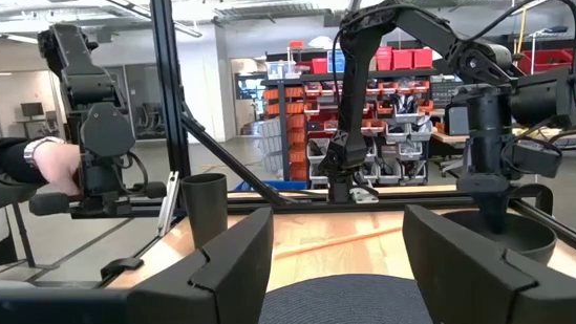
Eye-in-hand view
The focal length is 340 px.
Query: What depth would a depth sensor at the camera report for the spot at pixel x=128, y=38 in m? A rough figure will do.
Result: 5.1 m
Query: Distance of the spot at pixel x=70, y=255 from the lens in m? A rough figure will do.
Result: 2.5 m
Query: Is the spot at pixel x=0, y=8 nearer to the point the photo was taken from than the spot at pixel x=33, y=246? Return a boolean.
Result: False
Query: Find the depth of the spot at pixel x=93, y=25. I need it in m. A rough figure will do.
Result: 5.1 m
